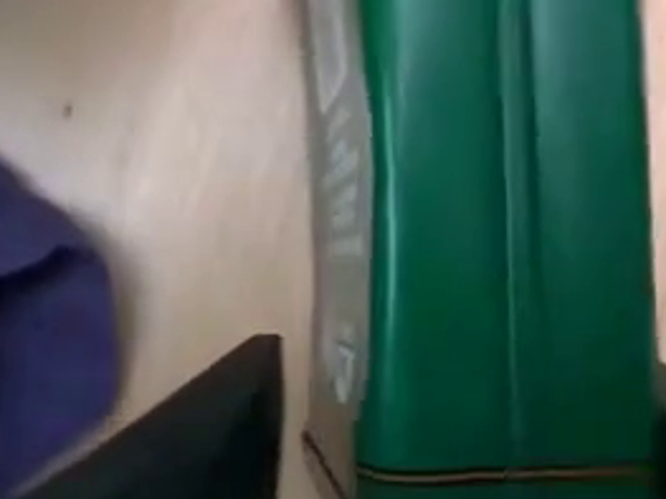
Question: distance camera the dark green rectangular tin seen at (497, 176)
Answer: 2.9 inches

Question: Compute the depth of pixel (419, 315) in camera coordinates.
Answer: 2.8 inches

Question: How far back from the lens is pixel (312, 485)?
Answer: 5.3 inches

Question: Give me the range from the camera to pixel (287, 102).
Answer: 5.4 inches

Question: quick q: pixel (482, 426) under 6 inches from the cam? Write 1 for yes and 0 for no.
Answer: 1

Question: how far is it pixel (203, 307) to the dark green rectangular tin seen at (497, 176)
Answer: 2.9 inches

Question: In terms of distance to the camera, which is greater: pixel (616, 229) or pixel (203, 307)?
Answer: pixel (203, 307)

